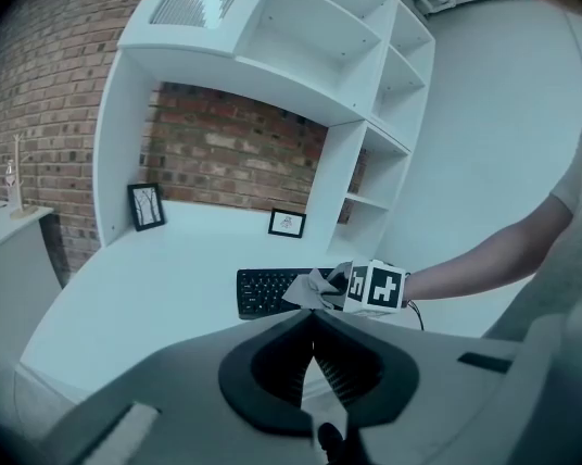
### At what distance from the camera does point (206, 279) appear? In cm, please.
36.8 centimeters.

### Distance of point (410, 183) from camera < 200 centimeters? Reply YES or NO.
YES.

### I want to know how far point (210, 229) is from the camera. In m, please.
0.610 meters.

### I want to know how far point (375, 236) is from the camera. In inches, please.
27.5 inches.

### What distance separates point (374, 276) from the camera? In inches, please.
8.2 inches.

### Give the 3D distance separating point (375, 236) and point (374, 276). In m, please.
0.561 meters.

